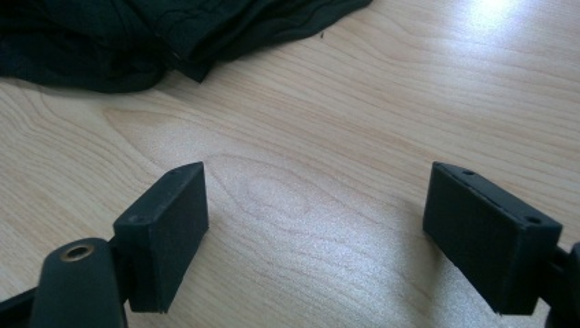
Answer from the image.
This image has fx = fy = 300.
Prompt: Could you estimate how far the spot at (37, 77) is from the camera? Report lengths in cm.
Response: 13.6 cm.

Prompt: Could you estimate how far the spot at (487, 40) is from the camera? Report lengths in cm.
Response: 15.8 cm.

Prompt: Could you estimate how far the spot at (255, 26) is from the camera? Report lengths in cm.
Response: 14.1 cm.

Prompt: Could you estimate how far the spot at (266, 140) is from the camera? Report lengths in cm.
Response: 12.4 cm.

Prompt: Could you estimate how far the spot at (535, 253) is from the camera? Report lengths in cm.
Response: 6.0 cm.

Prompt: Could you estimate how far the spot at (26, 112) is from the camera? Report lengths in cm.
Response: 13.2 cm.

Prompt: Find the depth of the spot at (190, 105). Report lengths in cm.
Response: 13.4 cm.

